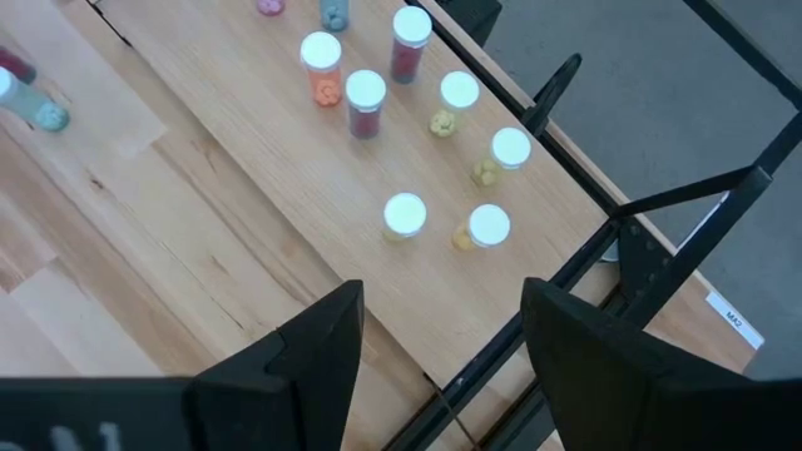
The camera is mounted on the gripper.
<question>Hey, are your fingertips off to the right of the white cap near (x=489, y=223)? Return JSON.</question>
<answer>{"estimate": false}</answer>
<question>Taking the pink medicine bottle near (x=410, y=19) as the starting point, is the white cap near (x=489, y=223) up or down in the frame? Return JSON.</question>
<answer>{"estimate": "down"}</answer>
